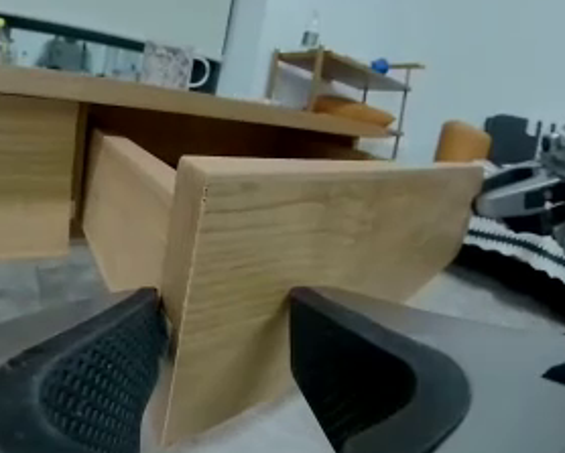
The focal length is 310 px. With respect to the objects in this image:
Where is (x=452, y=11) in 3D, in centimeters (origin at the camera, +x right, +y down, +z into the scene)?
(100.5, -109.8, 137.5)

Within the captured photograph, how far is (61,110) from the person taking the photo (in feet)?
0.493

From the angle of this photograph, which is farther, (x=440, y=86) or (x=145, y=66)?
(x=440, y=86)

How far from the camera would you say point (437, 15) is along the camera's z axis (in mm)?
1429

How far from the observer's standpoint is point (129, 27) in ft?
2.763

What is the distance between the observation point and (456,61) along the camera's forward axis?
1.450 meters

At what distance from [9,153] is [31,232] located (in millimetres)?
60

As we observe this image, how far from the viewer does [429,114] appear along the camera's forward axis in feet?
5.274

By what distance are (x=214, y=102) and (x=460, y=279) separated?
1.176 m

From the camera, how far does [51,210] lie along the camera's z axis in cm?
17.6

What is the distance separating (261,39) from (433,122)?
3.583ft

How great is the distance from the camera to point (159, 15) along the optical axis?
2.940 feet

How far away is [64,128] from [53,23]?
3.166 feet

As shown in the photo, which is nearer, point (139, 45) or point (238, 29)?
point (139, 45)

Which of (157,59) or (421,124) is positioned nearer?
(157,59)

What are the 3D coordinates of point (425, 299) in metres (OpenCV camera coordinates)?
(0.428, 0.229, 0.945)

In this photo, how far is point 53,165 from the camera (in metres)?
0.163
